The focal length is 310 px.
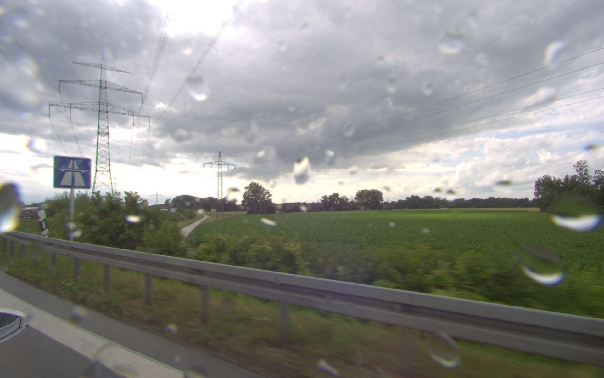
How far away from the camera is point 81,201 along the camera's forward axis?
28.4 feet

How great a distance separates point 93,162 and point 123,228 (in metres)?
3.15

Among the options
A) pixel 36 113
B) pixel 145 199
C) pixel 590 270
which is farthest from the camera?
pixel 590 270

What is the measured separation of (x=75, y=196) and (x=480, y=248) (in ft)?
105

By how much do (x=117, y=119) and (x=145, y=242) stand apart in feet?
11.3

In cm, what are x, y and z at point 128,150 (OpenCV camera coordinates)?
(-511, -126, 906)

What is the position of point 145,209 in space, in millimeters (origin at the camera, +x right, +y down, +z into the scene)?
(-6160, 560, 12148)

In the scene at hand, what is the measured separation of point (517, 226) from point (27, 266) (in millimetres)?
74361

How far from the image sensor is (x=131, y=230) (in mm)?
10945

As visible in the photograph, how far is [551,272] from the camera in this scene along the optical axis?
60.4ft

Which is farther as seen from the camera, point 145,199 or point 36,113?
point 145,199

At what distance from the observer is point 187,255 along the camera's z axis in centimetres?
953

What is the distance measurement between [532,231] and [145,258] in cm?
5760

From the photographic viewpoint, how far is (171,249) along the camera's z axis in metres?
9.37

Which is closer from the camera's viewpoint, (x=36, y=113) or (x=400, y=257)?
(x=36, y=113)

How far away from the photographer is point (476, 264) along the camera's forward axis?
20.6 meters

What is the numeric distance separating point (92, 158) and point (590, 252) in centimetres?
3609

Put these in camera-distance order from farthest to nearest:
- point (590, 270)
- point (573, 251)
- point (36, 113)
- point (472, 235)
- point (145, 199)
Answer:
point (472, 235), point (573, 251), point (590, 270), point (145, 199), point (36, 113)

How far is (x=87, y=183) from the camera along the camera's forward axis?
339 inches

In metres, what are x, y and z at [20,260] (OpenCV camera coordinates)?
(-6.90, 1.53, 7.55)

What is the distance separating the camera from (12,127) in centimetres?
752

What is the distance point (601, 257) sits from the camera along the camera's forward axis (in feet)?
79.6
